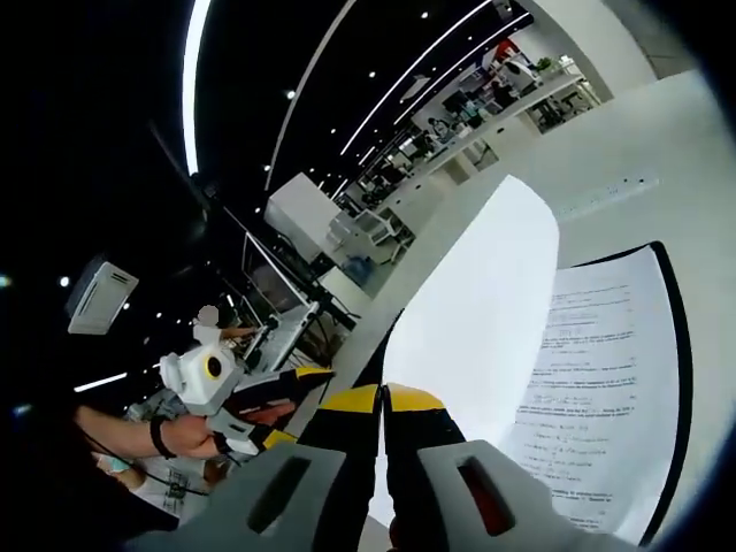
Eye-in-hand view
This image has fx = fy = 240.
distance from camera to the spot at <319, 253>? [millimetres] 4515
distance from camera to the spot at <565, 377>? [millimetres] 146
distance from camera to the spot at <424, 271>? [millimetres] 585
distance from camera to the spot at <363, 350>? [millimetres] 516
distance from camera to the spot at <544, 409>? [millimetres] 142
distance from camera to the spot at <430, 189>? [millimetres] 2454
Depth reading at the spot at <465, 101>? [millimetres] 3983
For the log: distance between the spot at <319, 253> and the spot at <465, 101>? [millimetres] 4578
